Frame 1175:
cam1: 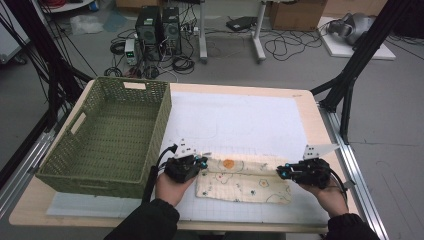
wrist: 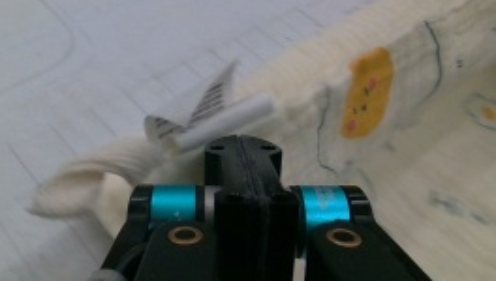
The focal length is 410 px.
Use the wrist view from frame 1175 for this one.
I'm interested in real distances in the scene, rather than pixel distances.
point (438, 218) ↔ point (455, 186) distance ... 25 mm
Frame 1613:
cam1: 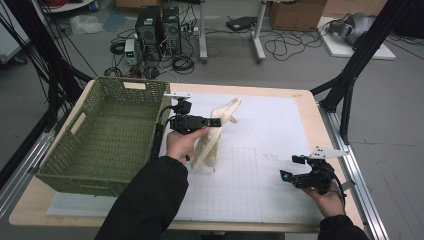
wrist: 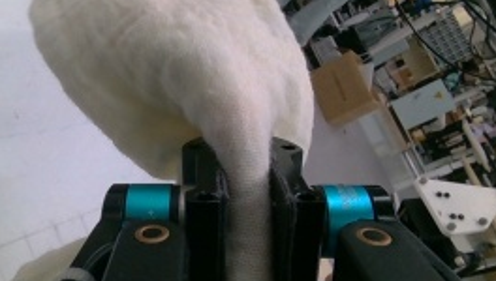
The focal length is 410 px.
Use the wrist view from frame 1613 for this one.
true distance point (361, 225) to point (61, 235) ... 202 mm
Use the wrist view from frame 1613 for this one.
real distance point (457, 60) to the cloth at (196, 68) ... 5123 mm
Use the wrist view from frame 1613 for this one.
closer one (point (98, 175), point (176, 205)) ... Point (176, 205)
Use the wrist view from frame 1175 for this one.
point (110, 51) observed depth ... 213 mm
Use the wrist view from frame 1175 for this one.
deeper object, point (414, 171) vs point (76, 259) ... Point (414, 171)
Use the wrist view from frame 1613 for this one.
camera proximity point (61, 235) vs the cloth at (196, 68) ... The cloth at (196, 68)
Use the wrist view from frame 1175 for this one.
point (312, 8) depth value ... 288 mm
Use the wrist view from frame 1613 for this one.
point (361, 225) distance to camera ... 75 mm
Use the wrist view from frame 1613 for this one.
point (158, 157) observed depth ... 112 mm
